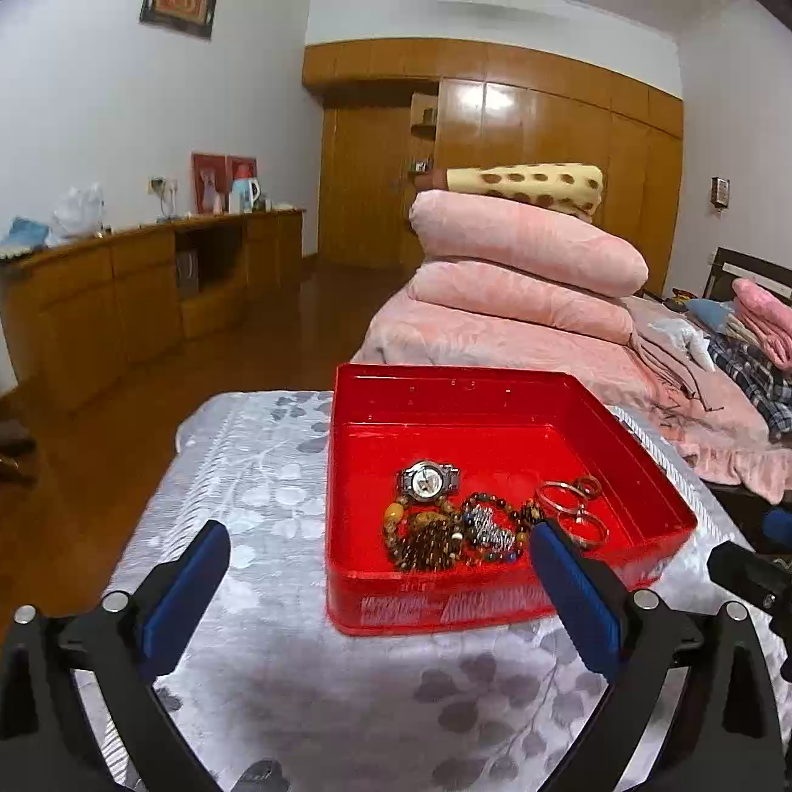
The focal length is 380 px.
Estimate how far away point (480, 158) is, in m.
2.563
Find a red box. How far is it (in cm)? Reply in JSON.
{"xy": [513, 430], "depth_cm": 38.8}
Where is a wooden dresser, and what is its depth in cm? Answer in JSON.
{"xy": [90, 309], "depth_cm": 107.7}
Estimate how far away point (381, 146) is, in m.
3.048
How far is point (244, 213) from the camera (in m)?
1.833
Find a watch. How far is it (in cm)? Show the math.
Pixel: (425, 479)
Edges: (428, 460), (428, 502)
Size in pixels = 502 - 460 = 42 px
Real size ≈ 3.2 cm
Distance from the camera = focal length × real size / size in pixels = 380 × 3.2 / 42 = 29.0 cm
